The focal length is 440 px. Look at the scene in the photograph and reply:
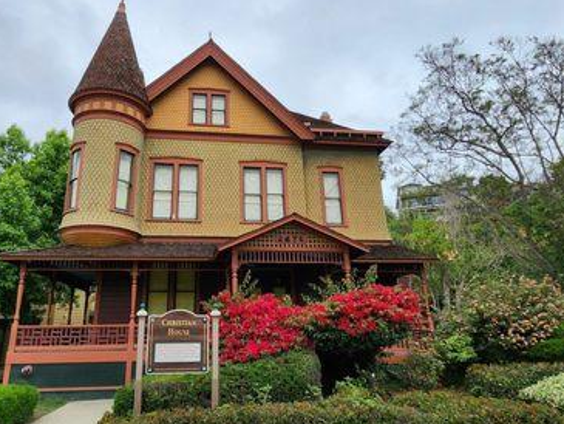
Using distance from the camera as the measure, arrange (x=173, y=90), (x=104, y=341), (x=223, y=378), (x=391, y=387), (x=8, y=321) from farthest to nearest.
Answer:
(x=8, y=321)
(x=173, y=90)
(x=104, y=341)
(x=391, y=387)
(x=223, y=378)

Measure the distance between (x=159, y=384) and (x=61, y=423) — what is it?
307 cm

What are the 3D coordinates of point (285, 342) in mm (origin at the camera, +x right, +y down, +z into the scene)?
(37, 2830, 9567)

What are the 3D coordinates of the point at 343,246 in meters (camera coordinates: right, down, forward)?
(1.82, 1.05, 13.56)

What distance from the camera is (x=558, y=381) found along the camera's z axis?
882cm

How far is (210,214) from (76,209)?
451 centimetres

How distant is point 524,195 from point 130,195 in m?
18.2

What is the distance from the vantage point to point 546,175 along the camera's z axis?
21.0 m

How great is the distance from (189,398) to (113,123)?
1002 cm

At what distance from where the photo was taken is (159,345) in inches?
287

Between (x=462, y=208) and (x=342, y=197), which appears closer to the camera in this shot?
(x=342, y=197)

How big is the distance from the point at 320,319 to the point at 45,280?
14353 mm

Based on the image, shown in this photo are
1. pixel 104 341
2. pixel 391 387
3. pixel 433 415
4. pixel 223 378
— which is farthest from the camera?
pixel 104 341

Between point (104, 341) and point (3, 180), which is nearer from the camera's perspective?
point (104, 341)

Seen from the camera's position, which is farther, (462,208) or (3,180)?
(462,208)

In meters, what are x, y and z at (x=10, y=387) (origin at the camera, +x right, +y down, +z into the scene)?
(-5.70, 3.68, 8.60)

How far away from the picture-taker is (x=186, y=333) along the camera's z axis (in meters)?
7.48

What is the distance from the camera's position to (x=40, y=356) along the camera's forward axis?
1156 cm

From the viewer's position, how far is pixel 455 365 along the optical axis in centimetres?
1185

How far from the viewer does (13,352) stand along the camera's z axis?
37.4 feet

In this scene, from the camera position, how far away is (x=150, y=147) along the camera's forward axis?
1557 centimetres

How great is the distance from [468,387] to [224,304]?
5719mm

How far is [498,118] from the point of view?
22.0m
